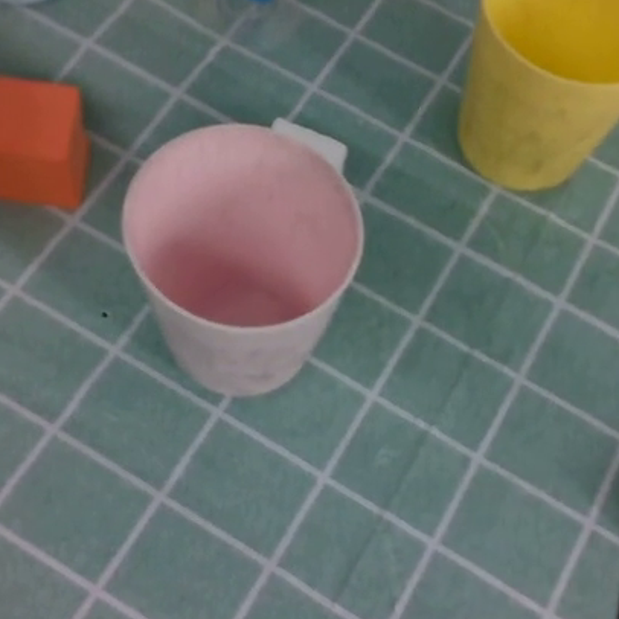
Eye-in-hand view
Teleop here, how wide is the pink cup at 243,226 so I can set the jaws? No need to be exact.

Around 79 millimeters, I'd say.

need distance the pink cup at 243,226 to the orange block at 29,137
No need to be exact.

My estimate is 92 millimeters.

